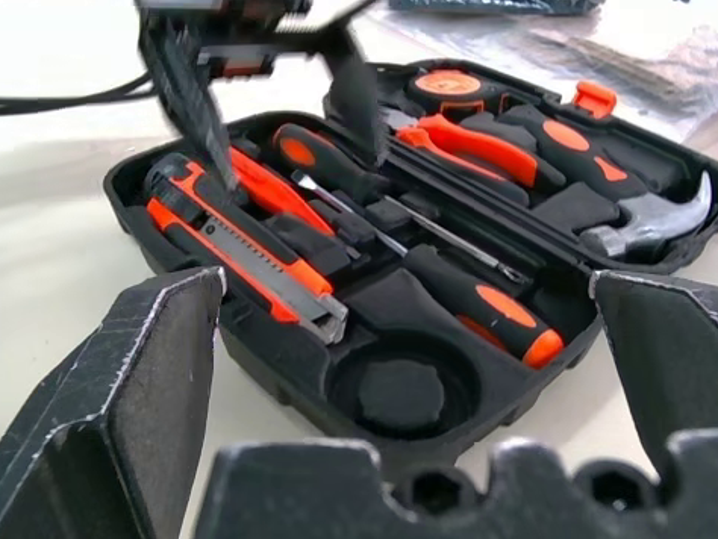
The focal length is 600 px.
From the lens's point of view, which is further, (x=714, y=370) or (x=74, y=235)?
(x=74, y=235)

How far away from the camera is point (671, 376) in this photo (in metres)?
0.078

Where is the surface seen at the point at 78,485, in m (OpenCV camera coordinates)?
(-0.027, 0.021, 0.059)

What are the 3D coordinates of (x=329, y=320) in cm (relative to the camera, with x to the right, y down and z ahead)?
(-1.1, 2.1, 24.9)

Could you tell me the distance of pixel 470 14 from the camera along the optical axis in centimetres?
62.8

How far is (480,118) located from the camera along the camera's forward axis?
389 millimetres

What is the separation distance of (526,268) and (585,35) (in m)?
0.348

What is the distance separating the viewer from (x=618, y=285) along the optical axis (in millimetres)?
94

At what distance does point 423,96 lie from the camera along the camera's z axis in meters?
0.407

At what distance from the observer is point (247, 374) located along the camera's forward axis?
0.254 m

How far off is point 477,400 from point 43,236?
247 mm

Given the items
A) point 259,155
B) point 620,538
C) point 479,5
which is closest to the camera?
point 620,538

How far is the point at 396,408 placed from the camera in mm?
218

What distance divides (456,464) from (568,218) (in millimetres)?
146

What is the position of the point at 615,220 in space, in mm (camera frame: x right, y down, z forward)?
(135, -26, 311)

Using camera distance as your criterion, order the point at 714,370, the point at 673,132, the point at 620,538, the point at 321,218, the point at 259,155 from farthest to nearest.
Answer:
1. the point at 673,132
2. the point at 259,155
3. the point at 321,218
4. the point at 714,370
5. the point at 620,538

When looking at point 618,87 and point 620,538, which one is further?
point 618,87

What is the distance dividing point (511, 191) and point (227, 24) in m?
0.162

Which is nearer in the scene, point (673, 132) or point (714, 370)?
point (714, 370)

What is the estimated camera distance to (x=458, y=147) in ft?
1.206

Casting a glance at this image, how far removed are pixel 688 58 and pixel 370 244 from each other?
36.9 cm

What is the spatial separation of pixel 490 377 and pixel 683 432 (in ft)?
0.484

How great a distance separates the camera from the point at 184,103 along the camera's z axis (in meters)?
0.240
